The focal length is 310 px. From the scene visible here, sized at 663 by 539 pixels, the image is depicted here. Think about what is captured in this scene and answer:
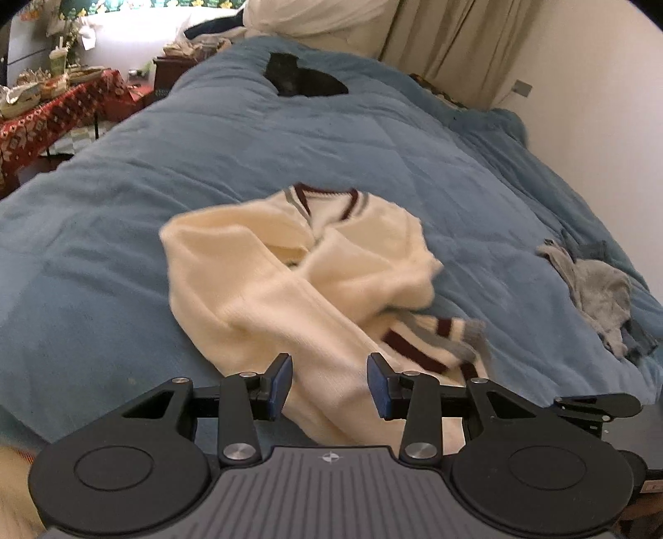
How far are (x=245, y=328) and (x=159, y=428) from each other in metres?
0.109

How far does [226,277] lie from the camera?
188mm

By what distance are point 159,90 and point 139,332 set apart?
1.856 m

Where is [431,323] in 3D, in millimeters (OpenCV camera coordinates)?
(87, 31, 263)

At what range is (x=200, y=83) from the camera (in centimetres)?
72.3

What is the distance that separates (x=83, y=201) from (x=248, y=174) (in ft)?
0.758

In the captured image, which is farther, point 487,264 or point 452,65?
point 452,65

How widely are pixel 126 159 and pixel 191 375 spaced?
1.128 ft

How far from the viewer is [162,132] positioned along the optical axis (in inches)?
16.20

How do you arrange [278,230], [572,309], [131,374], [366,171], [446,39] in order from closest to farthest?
[131,374]
[278,230]
[572,309]
[366,171]
[446,39]

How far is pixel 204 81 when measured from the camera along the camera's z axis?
2.404 ft

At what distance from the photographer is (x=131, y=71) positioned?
1376 millimetres

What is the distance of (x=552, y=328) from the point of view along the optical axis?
12.78 inches

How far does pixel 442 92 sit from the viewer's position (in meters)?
1.493

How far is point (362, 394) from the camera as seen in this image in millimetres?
151

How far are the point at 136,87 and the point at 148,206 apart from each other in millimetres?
1980

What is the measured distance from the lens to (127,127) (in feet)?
1.367

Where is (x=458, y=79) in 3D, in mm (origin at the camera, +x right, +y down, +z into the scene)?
(757, -1269, 1432)

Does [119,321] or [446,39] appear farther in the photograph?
[446,39]

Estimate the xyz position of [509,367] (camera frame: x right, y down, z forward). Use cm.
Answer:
(18.3, 8.3, 27.6)

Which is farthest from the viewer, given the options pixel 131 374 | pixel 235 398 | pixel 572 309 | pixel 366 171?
pixel 366 171

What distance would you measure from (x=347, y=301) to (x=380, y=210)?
0.203 metres
